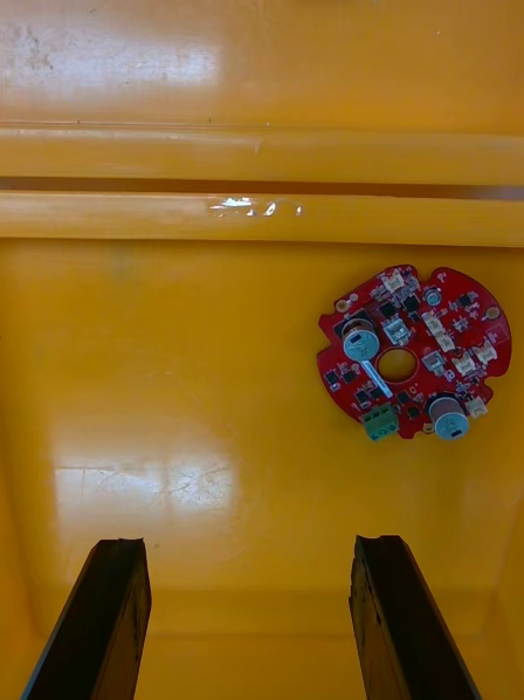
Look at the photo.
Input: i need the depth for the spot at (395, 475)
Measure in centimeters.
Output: Around 26.4cm.
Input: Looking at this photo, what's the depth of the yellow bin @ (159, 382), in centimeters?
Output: Around 24.0cm.
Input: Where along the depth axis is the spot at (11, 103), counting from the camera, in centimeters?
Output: Around 19.1cm.
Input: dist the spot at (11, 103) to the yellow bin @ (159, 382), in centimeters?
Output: Around 14.4cm.
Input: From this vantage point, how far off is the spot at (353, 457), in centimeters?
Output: Around 25.9cm.
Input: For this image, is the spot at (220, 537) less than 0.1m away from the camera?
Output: No.
